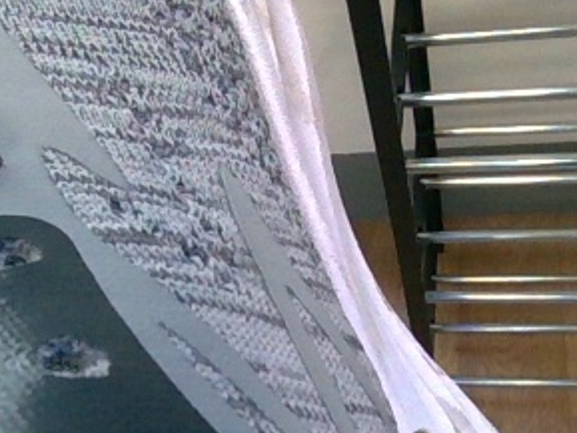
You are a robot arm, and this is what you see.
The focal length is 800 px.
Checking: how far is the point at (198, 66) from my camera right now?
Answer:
From where the picture was taken, the point at (198, 66) is about 10.2 cm away.
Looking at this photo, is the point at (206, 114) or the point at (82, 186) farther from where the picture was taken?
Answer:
Between the point at (206, 114) and the point at (82, 186), the more distant from the lens is the point at (206, 114).
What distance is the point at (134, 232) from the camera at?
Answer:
From the look of it, the point at (134, 232) is 7.1 cm from the camera.
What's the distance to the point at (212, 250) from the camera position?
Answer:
Seen from the camera, the point at (212, 250) lies at a depth of 7.7 cm.
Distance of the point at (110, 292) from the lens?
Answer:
The depth of the point at (110, 292) is 6.5 cm.
